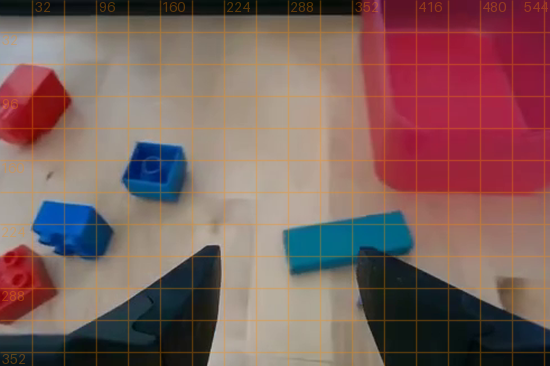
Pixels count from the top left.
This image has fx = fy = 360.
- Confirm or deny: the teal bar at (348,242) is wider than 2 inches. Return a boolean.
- false
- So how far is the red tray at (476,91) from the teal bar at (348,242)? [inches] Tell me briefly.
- 6.9 inches or so.
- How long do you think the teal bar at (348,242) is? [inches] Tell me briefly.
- I'd guess 2.9 inches.
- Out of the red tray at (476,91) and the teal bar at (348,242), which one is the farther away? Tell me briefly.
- The red tray, it's more distant.
